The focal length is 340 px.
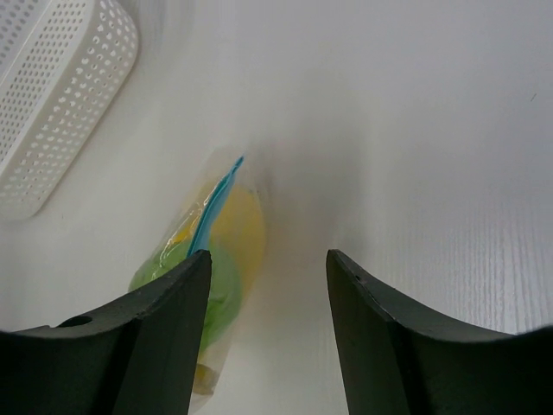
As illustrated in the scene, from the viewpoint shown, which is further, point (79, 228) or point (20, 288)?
point (20, 288)

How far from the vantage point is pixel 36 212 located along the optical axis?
0.44m

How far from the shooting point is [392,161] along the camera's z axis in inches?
11.08

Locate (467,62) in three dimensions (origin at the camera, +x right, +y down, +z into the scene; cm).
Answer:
(15.2, -11.7, 26.5)

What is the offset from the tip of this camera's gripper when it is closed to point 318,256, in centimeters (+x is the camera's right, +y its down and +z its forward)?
(4.1, 2.0, 15.0)

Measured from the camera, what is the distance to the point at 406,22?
0.935 ft

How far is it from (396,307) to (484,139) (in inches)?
9.02

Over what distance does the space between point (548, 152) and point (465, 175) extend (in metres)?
0.06

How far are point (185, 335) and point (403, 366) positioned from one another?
68 millimetres

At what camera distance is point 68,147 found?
390mm

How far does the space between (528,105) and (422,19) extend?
0.11 meters

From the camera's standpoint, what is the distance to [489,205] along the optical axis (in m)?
0.25

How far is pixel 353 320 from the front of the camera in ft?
0.34

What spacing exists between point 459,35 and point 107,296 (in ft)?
1.42

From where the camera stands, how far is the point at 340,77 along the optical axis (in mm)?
303

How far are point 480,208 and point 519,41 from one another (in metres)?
0.13

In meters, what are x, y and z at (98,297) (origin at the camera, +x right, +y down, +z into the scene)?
(-0.208, 0.102, 0.392)

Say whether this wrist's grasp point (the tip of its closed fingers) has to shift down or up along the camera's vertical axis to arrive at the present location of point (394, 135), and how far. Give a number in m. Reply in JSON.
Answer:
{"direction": "up", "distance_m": 0.083}

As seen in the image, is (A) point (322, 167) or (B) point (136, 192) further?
(B) point (136, 192)

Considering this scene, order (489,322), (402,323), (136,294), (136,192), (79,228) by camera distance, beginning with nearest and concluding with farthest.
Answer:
1. (402,323)
2. (136,294)
3. (489,322)
4. (136,192)
5. (79,228)

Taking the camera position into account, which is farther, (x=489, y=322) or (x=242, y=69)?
(x=242, y=69)

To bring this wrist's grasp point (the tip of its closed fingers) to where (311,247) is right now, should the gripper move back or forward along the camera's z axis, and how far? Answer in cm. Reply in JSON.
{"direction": "forward", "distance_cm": 15.3}

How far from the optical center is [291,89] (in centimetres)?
32.0

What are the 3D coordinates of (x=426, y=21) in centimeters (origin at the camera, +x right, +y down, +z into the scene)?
(12.5, -15.8, 27.9)

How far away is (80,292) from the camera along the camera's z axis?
0.40m

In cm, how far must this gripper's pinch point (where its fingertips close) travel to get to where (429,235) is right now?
17.2

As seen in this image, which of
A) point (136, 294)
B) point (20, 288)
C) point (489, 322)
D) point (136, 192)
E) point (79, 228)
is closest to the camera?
point (136, 294)
